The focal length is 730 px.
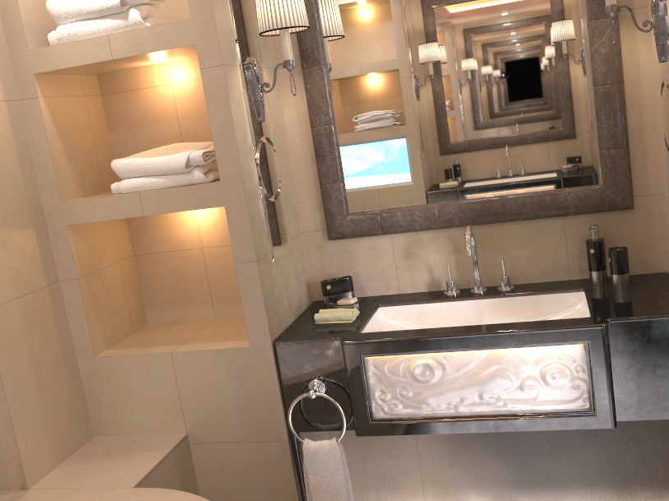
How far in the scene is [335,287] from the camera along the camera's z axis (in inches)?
110

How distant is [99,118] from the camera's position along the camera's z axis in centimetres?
284

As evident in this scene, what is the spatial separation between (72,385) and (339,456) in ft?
3.29

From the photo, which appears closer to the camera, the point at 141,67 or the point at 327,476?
the point at 327,476

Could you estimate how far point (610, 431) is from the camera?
8.74ft

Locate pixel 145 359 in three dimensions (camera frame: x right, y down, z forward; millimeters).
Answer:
(-669, 388, 2624)

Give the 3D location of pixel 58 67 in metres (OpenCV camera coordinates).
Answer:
(-0.92, -0.61, 2.47)

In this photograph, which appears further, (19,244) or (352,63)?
(352,63)

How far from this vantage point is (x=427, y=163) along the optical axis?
2688 mm

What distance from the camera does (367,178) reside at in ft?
9.05

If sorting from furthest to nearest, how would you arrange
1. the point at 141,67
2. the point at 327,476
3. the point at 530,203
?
the point at 141,67, the point at 530,203, the point at 327,476

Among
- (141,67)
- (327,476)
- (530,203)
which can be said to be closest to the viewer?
(327,476)

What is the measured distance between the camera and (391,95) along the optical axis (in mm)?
2668

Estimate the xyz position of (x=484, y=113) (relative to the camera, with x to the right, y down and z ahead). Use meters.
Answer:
(0.54, -0.49, 2.59)

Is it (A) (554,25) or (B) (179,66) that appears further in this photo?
(B) (179,66)

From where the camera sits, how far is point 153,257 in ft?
9.69

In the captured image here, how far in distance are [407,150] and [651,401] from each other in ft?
3.91

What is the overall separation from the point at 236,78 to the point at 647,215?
150 centimetres

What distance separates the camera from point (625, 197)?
251cm

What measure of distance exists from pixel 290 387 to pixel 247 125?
0.90 meters

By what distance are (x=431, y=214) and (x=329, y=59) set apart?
27.1 inches

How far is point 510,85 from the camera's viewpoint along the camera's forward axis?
2.55 metres

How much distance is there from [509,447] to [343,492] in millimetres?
729
